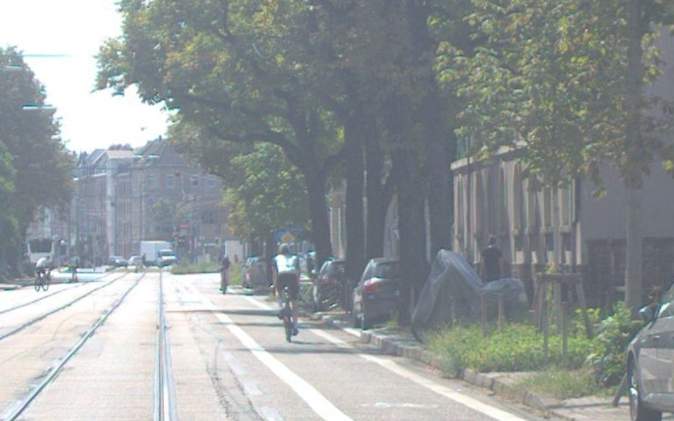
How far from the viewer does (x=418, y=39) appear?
54193 millimetres

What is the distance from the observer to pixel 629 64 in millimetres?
32537

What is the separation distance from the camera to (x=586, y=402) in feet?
101

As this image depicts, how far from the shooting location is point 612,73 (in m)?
32.6

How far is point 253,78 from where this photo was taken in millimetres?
78639
